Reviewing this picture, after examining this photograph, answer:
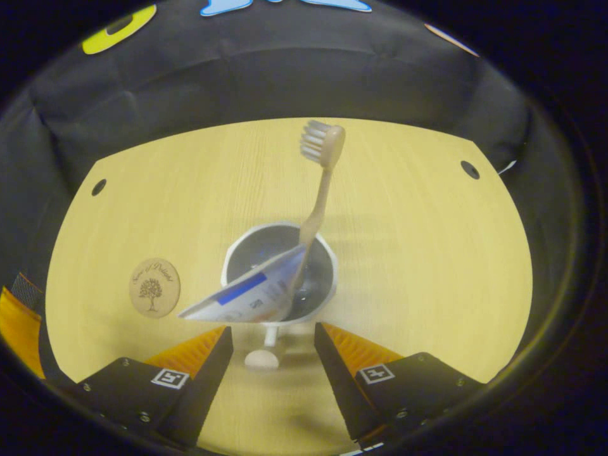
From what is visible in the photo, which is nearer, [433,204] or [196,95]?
[433,204]

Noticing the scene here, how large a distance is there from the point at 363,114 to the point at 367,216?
34.7 centimetres

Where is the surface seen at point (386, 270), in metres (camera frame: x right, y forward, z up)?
(0.097, 0.221, -0.055)

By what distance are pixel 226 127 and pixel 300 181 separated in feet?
0.806

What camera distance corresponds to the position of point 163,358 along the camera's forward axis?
69 mm

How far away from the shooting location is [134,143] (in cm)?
43.3

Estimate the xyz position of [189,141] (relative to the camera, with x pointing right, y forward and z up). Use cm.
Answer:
(-23.3, 34.8, 21.4)

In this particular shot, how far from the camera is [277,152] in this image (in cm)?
31.9

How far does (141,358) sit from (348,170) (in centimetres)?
43.1

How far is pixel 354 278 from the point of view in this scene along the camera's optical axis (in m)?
0.217

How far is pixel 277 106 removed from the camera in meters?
0.409

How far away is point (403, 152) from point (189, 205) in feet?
1.263

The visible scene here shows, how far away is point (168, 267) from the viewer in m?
0.213

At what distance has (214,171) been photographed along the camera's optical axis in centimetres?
29.7

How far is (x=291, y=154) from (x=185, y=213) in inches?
7.71

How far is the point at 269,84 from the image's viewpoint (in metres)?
0.350

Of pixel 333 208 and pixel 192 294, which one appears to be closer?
pixel 192 294

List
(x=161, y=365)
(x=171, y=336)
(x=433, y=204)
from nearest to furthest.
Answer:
(x=161, y=365)
(x=171, y=336)
(x=433, y=204)

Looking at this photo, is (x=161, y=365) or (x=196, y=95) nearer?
(x=161, y=365)

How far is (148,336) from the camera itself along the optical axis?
6.55 inches

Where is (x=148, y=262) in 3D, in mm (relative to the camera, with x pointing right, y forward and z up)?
(-208, 214, -53)

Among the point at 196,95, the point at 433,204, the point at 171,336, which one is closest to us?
the point at 171,336

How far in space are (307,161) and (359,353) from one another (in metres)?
0.295
